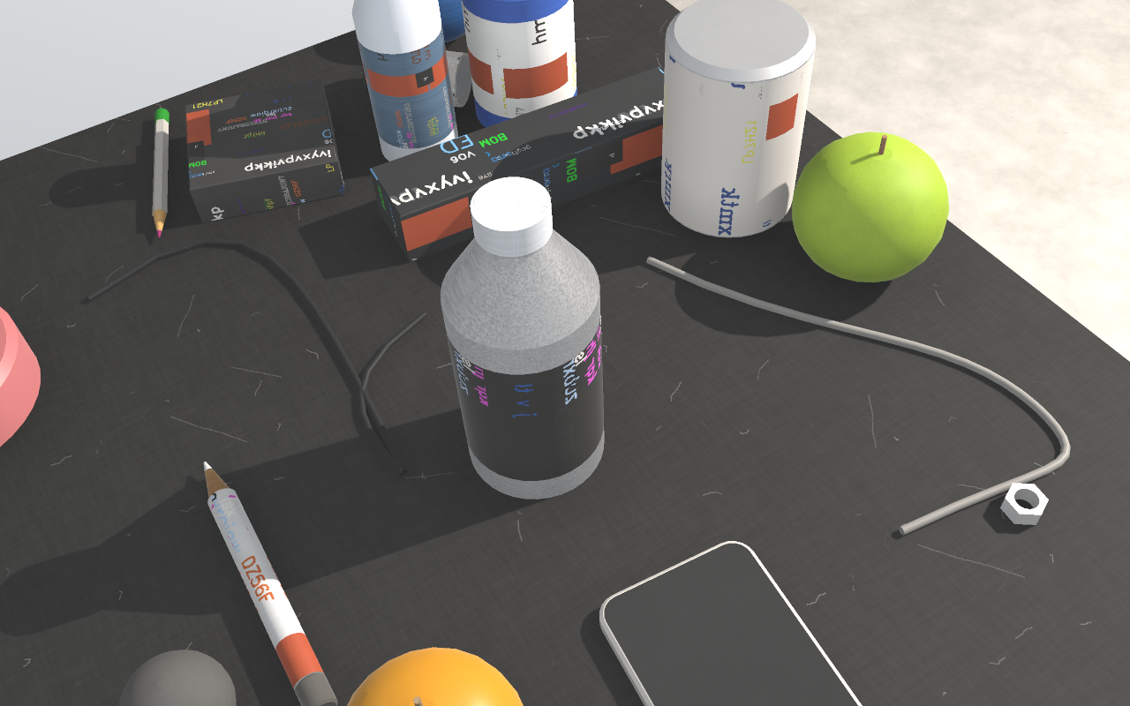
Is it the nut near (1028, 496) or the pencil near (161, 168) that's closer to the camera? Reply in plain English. The nut sits closer.
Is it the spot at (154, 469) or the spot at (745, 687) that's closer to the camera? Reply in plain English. The spot at (745, 687) sits closer.
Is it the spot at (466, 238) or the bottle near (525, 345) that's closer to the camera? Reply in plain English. The bottle near (525, 345) sits closer.
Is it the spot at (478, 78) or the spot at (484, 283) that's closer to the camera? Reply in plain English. The spot at (484, 283) sits closer.
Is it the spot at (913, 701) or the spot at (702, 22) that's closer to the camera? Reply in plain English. The spot at (913, 701) sits closer.
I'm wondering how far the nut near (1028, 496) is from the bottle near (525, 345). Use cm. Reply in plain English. About 23.9 cm.
